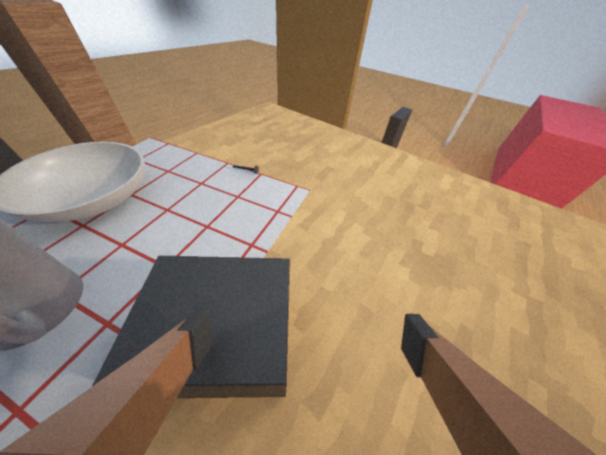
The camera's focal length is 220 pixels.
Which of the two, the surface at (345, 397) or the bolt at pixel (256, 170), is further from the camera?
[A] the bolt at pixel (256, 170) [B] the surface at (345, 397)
[A]
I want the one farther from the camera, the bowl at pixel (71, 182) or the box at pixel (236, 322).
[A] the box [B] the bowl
[B]
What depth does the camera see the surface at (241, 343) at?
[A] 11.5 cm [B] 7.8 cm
[A]
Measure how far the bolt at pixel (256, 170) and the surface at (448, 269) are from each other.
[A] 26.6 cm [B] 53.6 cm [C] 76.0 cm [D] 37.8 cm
[A]
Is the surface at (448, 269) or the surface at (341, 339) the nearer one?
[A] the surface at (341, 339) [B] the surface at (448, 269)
[A]
